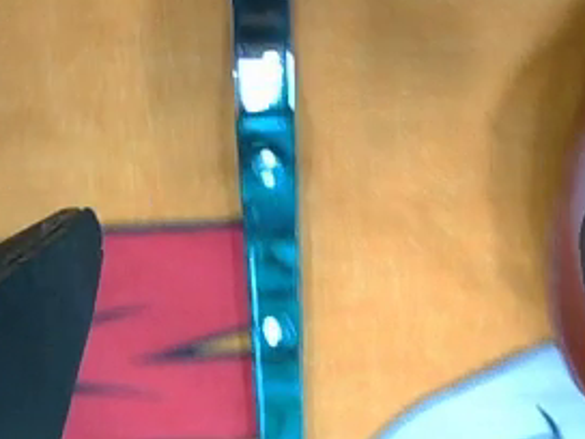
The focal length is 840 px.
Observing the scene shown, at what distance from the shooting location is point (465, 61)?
0.559ft

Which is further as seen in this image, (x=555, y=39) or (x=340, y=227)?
(x=340, y=227)

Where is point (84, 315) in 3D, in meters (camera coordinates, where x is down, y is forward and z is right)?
(0.016, 0.147, -0.035)

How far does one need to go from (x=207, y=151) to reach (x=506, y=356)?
0.100 meters

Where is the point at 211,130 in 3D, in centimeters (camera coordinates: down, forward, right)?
(-1.9, 17.5, -1.7)

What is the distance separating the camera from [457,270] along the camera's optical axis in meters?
0.204

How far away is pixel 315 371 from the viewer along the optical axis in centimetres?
22.0

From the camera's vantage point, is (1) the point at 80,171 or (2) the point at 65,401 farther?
(1) the point at 80,171

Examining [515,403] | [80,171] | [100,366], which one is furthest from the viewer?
[515,403]

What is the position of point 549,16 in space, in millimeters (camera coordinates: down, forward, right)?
(-41, 165, 52)

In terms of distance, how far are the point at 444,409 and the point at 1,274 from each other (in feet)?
0.493

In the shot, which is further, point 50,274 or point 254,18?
point 254,18

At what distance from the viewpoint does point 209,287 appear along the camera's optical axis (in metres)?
0.201

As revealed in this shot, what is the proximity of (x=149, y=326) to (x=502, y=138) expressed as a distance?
3.69 inches

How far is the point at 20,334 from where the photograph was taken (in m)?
0.118

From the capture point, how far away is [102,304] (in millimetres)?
201

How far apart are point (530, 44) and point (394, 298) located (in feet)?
0.234

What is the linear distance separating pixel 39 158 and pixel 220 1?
51 mm

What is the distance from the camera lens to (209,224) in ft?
0.622

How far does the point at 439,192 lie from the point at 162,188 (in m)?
0.062

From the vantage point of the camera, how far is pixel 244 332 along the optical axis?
0.690 ft

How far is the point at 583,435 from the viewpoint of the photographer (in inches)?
9.60

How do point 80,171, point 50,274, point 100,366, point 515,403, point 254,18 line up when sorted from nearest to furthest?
point 50,274 → point 254,18 → point 80,171 → point 100,366 → point 515,403
